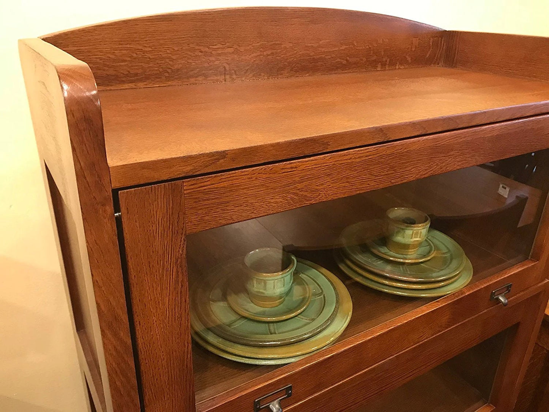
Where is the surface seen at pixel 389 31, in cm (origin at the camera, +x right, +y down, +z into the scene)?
(20, -30, 77)

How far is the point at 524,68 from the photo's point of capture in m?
0.73

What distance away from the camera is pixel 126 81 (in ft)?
1.92

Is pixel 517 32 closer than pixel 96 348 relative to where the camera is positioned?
No

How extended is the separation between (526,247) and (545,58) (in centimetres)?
30

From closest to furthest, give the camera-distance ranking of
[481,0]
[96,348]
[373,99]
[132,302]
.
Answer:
[132,302] < [96,348] < [373,99] < [481,0]

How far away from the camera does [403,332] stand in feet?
1.92

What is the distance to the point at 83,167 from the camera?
0.99 feet

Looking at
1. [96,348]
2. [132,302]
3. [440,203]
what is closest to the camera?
[132,302]

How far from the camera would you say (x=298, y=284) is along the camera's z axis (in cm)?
60

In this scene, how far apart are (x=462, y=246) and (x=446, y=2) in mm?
530

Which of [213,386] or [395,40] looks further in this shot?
[395,40]

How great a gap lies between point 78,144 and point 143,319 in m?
0.16

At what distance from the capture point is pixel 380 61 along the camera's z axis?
30.5 inches

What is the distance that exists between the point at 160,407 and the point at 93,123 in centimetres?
27

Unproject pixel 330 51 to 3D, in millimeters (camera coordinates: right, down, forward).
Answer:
(91, -251, 724)

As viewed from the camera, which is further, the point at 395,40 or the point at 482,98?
the point at 395,40

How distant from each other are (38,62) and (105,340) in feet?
0.82

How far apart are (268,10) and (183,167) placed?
0.41m

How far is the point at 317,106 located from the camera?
1.64 feet

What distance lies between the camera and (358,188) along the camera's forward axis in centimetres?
45

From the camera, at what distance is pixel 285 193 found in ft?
1.33

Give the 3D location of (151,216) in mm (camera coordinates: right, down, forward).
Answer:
(-95, 8, 345)
